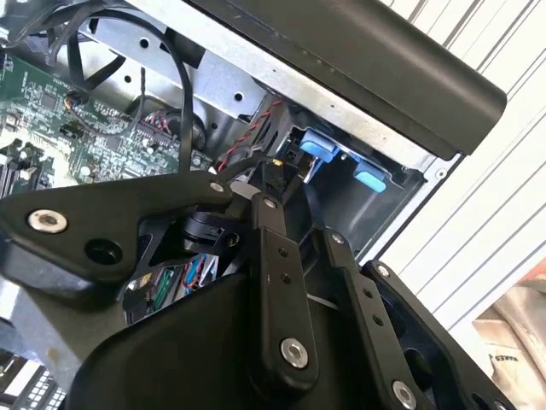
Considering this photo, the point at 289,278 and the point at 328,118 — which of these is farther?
the point at 328,118

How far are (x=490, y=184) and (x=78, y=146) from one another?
40.3 centimetres

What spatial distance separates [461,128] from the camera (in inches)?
5.69

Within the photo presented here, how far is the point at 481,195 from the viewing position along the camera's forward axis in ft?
1.151

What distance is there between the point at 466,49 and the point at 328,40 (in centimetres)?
22.8

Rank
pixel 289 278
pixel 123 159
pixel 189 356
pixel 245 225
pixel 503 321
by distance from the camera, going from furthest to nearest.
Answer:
pixel 503 321, pixel 123 159, pixel 245 225, pixel 289 278, pixel 189 356

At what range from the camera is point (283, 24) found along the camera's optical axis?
0.414 feet

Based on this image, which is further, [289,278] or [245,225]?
[245,225]

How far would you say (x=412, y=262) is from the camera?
39.0cm

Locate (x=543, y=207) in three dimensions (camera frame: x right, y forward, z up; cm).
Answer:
(29.0, 35.7, -0.4)

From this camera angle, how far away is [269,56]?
0.434ft

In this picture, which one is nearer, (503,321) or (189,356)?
(189,356)

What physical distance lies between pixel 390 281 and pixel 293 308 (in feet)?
0.165

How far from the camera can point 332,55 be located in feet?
0.431

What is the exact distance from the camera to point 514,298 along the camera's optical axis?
66.0cm

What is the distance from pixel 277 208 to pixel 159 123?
0.208m

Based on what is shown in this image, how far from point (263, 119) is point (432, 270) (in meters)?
0.296

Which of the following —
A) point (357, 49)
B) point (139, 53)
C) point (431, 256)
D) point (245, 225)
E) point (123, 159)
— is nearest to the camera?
point (245, 225)

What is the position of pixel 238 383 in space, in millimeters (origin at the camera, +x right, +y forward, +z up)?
(-6, 62, -33)

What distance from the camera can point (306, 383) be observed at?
6.0 cm

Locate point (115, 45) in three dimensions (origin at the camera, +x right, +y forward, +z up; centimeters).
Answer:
(-9.0, 19.2, 9.1)

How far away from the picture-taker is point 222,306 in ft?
0.248

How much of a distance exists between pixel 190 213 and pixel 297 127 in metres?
0.081
